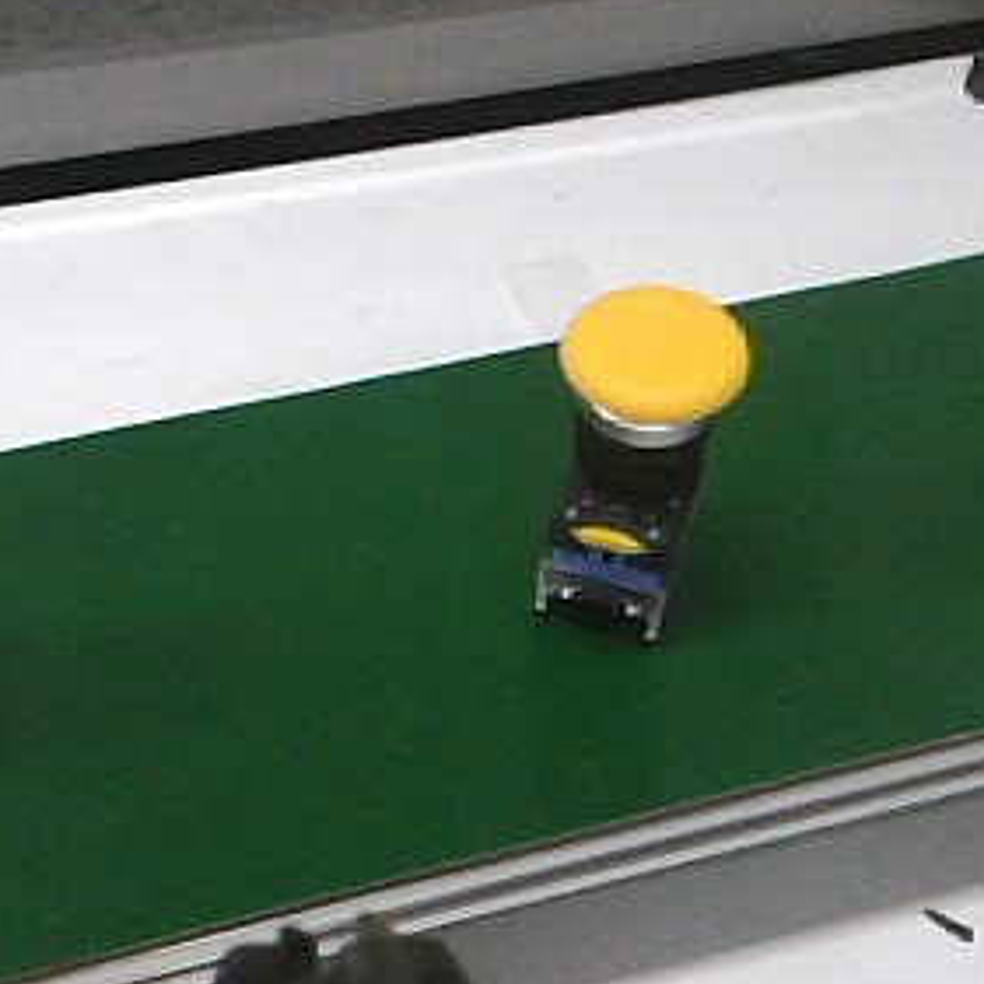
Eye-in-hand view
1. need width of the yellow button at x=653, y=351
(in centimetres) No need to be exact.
about 4cm
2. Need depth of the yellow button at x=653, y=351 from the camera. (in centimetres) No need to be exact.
about 34cm
